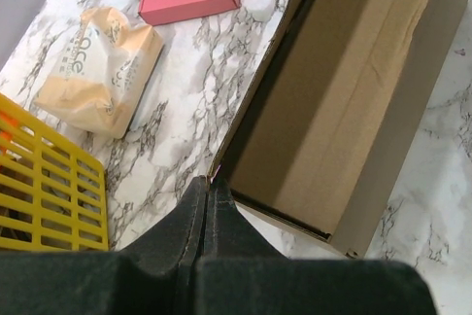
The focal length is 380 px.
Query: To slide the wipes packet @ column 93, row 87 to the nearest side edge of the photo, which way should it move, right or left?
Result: Left
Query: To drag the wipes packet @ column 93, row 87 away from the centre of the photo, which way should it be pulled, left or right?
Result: Left
